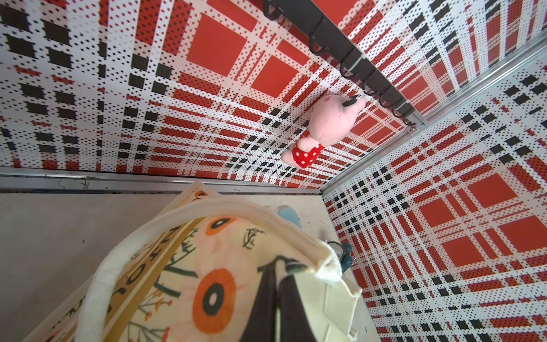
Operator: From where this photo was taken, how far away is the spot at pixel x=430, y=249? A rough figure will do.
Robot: 0.63m, roughly.
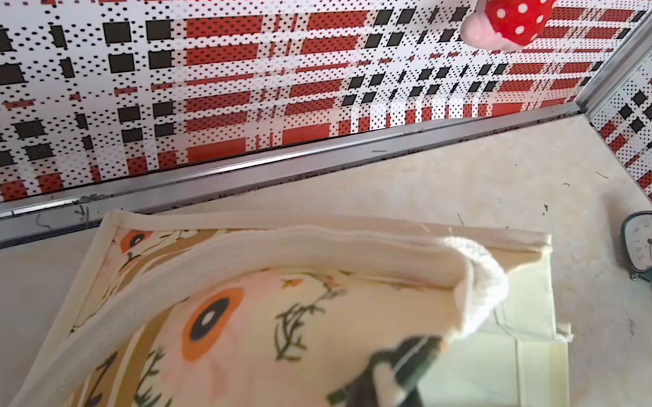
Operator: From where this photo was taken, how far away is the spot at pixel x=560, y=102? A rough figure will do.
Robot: 0.77m, roughly.
